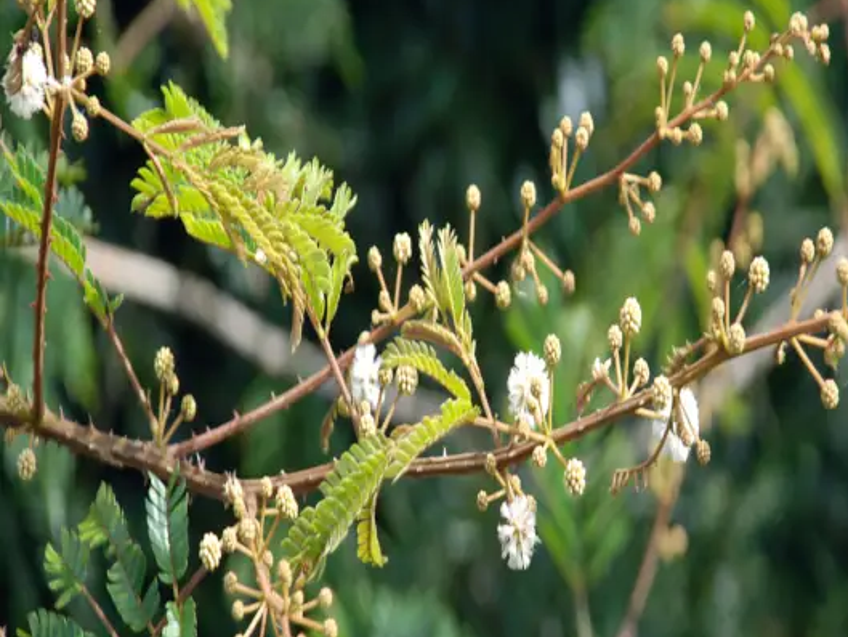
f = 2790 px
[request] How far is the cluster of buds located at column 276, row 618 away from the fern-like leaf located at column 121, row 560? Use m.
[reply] It's about 0.037 m.
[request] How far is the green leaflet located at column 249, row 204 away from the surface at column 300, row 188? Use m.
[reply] It's about 0.018 m.
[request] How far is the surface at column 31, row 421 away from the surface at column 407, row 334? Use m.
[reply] It's about 0.069 m.
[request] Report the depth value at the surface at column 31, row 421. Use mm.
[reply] I'd estimate 498 mm.
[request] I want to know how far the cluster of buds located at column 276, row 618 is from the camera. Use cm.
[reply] It's about 48.7 cm away.
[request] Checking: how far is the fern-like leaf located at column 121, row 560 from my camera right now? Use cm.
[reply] Roughly 50.8 cm from the viewpoint.
